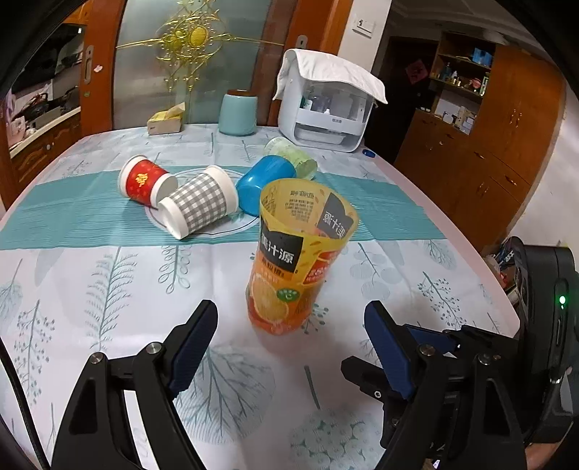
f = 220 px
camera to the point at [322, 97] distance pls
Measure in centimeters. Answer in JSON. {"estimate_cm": 52.2}
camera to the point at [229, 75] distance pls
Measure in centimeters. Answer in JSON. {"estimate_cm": 58.2}
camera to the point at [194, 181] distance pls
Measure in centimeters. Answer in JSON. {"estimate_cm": 24.1}
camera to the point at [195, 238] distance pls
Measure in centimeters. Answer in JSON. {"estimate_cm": 26.1}
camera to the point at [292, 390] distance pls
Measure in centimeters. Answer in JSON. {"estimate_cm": 15.9}
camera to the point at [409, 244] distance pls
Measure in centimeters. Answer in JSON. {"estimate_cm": 35.7}
